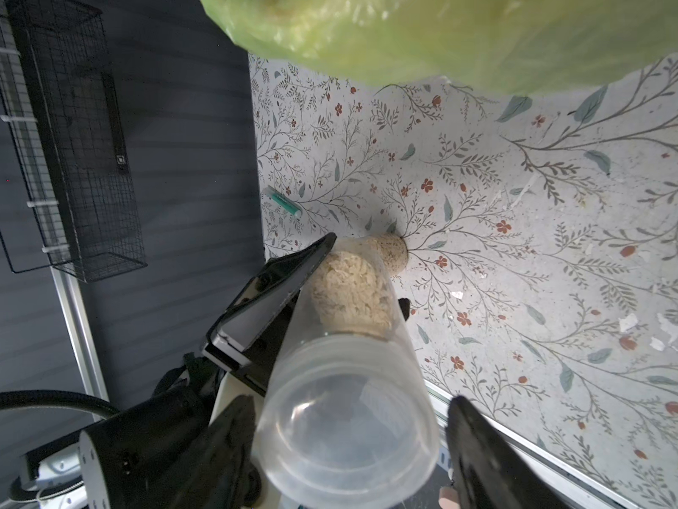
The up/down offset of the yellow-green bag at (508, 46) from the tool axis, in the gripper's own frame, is 98 mm up.
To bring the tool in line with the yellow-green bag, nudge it right.
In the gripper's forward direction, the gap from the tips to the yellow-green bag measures 22 mm.
